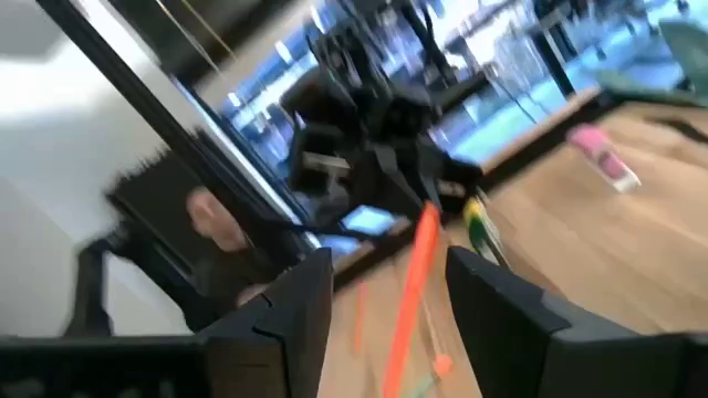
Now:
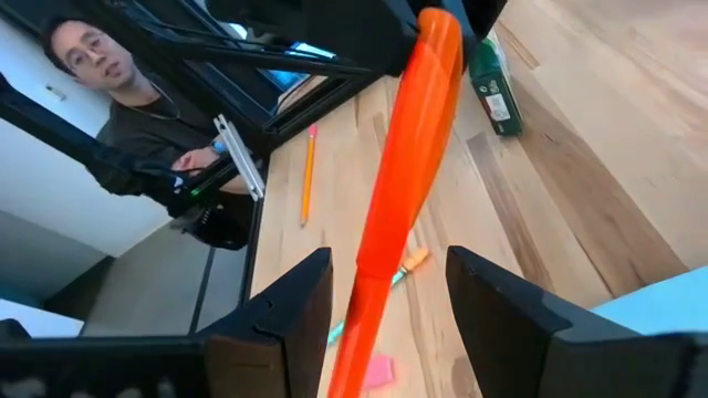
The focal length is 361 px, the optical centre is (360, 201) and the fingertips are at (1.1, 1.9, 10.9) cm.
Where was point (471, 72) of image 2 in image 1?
[470, 238]
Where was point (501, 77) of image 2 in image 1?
[490, 241]
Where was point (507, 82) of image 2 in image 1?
[495, 244]
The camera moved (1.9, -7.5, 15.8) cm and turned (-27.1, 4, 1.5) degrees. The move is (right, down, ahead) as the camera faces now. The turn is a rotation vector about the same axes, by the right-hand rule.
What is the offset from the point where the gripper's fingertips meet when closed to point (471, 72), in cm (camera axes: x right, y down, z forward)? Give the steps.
Match in image 1: (470, 238)
Lens distortion: small
Without the rotation = (470, 238) rotated by (27.1, -4, -1.5) degrees = (448, 59)
Shift in x = 448 - 471 = -23 px
Pixels from centre = 448 - 360 = 88 px
Depth = (focal length · move right - pixels from centre · move ahead) / shift = (361 · 1.9 - 88 · 15.8) / (-23) = (685.9 - 1390.4) / (-23) = -704.5 / (-23) = 30.6 cm
Right of the camera = (x - centre x) · depth / focal length = (471 - 360) · 30.6 / 361 = 9.4 cm
Down from the camera = (y - centre y) · depth / focal length = (72 - 201) · 30.6 / 361 = -10.9 cm
From the fingertips = (right, down, depth) - fingertips = (9.4, -10.9, 30.6) - (1.1, 1.9, 10.9) = (8.3, -12.8, 19.7) cm
Between the fingers? no
